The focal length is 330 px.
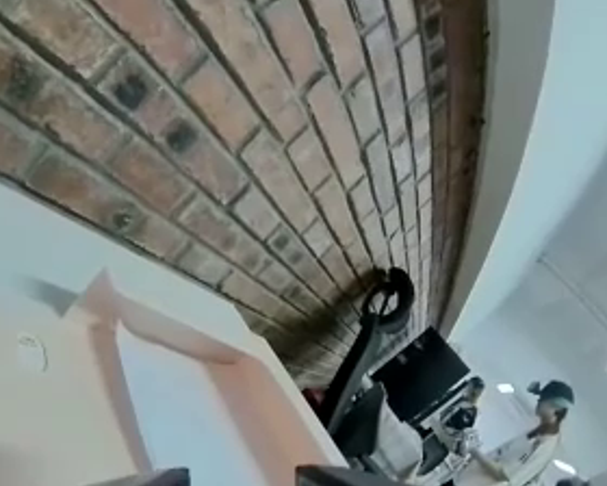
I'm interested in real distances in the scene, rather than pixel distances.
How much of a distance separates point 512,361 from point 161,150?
13.579ft

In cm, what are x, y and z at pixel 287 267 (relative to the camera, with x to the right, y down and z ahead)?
(-3.2, 5.0, 66.2)

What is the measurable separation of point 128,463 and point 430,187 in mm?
854

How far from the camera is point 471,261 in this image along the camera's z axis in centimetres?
131.4

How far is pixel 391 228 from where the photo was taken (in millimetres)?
846

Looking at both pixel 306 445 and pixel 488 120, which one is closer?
pixel 306 445

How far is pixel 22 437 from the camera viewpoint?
0.10 metres

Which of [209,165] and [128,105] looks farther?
[209,165]

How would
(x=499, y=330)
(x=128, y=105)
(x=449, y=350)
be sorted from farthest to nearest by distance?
(x=499, y=330) > (x=449, y=350) > (x=128, y=105)

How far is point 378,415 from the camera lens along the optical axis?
117.3 cm

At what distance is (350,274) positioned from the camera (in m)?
0.87

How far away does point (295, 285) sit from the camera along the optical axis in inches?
28.82

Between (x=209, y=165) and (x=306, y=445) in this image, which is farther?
(x=209, y=165)

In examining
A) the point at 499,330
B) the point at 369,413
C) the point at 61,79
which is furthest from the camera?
the point at 499,330

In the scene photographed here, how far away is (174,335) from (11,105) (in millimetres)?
256

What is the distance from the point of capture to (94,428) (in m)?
0.14

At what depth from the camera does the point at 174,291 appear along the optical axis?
1.350ft

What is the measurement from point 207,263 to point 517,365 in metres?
4.00

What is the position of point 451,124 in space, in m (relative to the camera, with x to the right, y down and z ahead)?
(0.325, -0.260, 0.709)

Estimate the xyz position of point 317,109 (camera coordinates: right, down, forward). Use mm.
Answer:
(23, -186, 458)

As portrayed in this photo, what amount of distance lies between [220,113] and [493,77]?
0.56 metres

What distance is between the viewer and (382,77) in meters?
0.50

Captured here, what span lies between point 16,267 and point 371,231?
0.71 m
